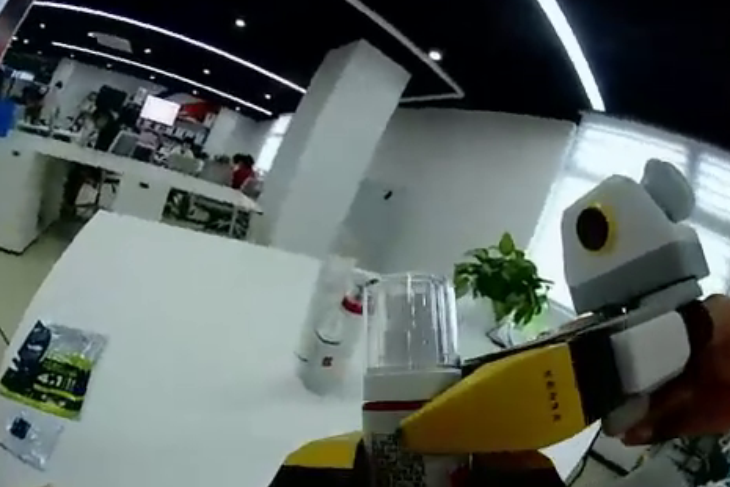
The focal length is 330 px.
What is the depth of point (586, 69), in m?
1.755
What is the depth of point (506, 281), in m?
1.153
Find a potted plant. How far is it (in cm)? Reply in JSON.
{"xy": [501, 277], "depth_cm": 115.4}
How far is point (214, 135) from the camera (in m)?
4.988
